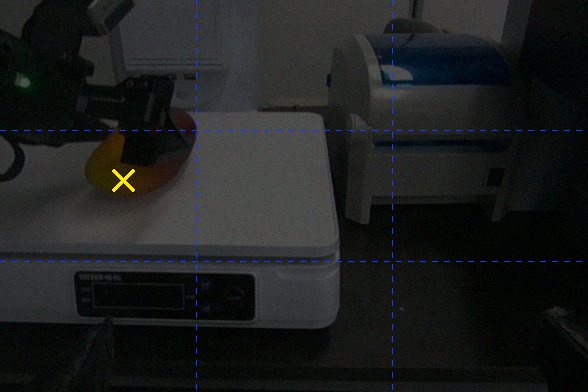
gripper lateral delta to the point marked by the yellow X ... Left: 125 millimetres
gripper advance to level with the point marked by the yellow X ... 280 millimetres
